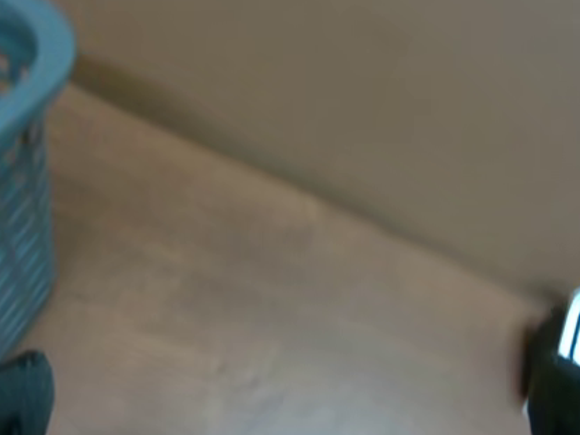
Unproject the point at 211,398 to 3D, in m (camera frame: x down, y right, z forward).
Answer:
(0.168, -0.073, 0.420)

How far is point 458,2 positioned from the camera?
397 mm

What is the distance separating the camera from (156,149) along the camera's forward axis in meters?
0.586

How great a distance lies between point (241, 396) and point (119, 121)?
389 mm

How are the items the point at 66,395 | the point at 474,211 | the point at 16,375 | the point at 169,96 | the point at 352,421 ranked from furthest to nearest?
the point at 169,96 → the point at 474,211 → the point at 352,421 → the point at 66,395 → the point at 16,375

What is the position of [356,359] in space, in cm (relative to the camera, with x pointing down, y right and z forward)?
(14.9, 7.0, 47.7)

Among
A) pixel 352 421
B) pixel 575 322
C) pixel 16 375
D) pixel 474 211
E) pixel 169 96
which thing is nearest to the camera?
pixel 16 375

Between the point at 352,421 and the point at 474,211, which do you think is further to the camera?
the point at 474,211

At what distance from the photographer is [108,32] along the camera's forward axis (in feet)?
1.859

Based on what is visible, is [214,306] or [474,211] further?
[474,211]

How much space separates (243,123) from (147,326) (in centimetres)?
28.1

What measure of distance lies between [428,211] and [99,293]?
0.395 meters

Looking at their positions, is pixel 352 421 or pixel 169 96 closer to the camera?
pixel 352 421

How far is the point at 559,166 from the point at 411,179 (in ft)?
0.506

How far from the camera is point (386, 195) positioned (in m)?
0.579

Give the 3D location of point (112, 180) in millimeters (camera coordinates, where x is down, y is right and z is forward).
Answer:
(-44, -214, 541)

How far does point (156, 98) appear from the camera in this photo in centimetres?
61.3

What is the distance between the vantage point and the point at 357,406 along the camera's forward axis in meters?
0.447

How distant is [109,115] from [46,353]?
32.7cm

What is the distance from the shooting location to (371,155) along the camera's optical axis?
545mm

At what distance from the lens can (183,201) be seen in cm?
54.6

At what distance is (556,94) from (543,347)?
0.909 feet

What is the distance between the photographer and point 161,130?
1.993 ft
